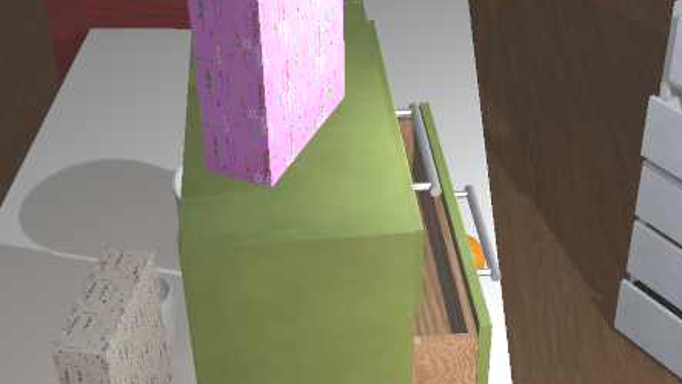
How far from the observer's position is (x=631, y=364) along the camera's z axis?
2.451 meters

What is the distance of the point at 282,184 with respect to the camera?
952 millimetres

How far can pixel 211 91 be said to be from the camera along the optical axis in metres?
0.913

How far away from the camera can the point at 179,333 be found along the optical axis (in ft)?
4.911

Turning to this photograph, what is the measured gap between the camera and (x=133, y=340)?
1259mm

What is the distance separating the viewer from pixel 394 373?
0.990 m

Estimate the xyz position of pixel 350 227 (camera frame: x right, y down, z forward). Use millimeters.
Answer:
(8, 29, 901)

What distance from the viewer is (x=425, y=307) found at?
3.796 feet

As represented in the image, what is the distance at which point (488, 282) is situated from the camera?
5.124 ft

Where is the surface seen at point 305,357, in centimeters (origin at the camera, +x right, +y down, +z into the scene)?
(-3.1, 14.5, 96.8)

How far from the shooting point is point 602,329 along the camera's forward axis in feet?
8.342

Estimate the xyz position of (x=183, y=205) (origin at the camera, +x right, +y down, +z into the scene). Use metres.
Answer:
(-0.134, 0.012, 0.931)
